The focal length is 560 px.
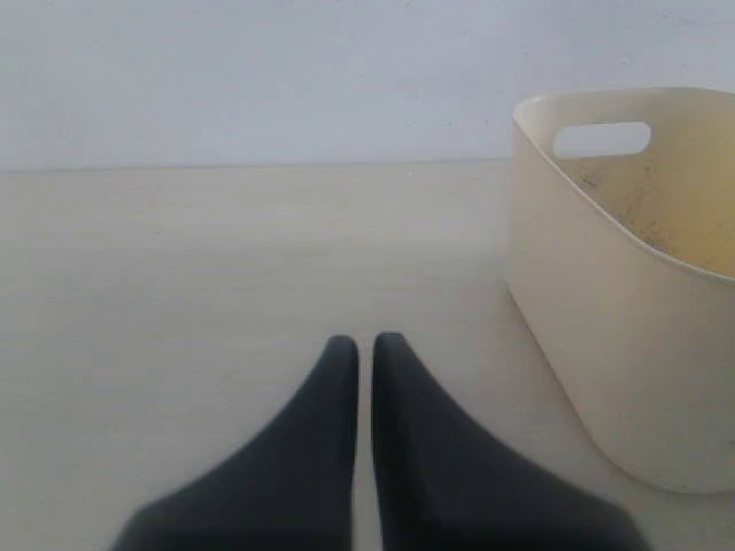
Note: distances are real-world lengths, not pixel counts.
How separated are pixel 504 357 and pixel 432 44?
364mm

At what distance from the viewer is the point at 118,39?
0.60m

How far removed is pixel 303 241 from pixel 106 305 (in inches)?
6.80

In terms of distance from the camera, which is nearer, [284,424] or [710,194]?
[284,424]

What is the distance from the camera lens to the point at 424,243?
51.2 cm

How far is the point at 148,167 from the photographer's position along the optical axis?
0.67m

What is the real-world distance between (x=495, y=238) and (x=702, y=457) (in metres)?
0.27

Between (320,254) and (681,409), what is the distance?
31.3 cm

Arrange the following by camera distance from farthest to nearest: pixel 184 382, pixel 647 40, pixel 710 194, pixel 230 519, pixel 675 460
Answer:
pixel 647 40 > pixel 710 194 > pixel 184 382 > pixel 675 460 > pixel 230 519

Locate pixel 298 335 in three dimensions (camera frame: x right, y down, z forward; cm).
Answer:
(-4.9, 6.2, 41.0)

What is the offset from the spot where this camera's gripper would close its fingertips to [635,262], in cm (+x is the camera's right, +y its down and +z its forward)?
(11.5, -2.7, 12.6)

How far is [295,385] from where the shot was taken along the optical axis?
368mm

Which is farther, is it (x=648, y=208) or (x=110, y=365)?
(x=648, y=208)

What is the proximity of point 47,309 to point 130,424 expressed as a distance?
158mm

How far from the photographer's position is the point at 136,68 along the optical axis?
0.61 m

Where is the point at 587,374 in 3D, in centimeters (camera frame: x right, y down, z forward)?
(12.2, 6.9, 31.2)

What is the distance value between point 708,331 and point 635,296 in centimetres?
3.2

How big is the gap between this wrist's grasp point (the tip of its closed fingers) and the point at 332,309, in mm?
317

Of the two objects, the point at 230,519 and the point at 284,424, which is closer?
the point at 230,519

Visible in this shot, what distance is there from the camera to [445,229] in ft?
1.76

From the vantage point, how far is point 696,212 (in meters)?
0.44

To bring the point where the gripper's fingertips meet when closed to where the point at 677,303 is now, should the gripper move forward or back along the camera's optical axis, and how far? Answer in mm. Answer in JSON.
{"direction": "forward", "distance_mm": 114}

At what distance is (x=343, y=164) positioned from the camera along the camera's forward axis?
2.208ft

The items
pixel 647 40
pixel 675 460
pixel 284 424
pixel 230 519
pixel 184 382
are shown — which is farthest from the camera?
pixel 647 40

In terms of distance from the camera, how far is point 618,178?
0.46 m

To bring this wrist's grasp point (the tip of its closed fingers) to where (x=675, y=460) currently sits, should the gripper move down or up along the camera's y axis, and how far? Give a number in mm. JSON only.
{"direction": "down", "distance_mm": 71}

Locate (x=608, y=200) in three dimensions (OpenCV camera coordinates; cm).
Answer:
(20.2, -4.1, 47.3)
